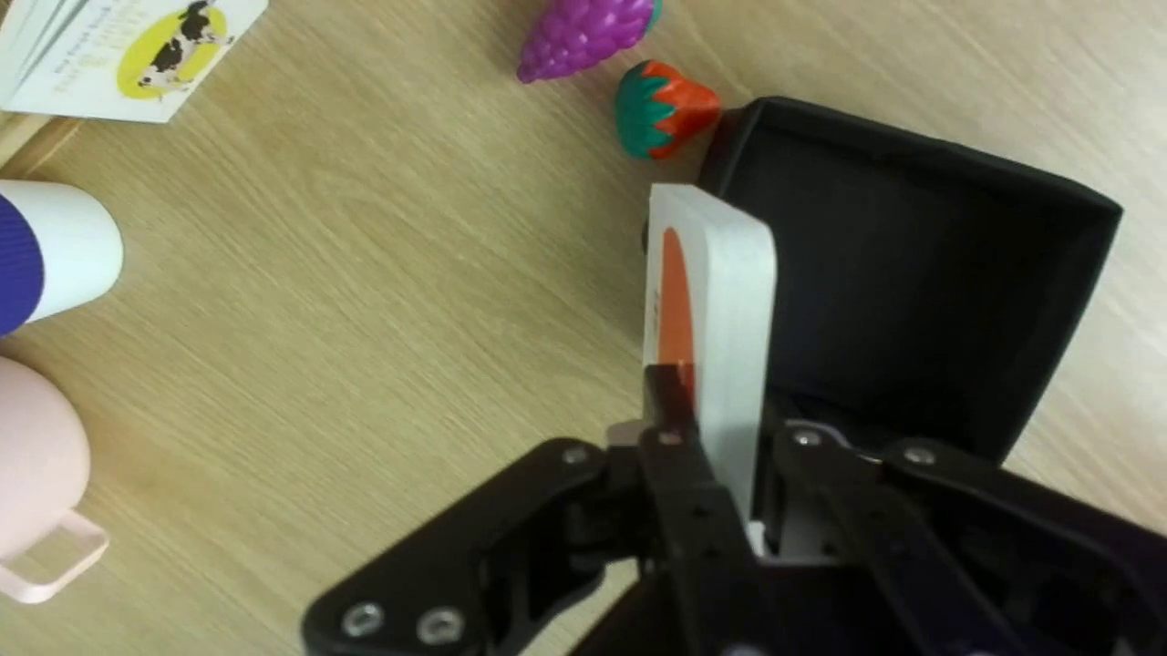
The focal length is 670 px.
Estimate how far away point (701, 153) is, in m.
0.345
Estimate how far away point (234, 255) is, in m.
0.370
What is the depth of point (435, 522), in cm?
10.2
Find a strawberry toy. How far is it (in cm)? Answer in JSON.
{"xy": [666, 107], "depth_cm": 30.0}
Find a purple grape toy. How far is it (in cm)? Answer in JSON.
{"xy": [589, 28], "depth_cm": 29.6}
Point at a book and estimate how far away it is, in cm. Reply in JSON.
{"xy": [103, 57], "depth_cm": 27.8}
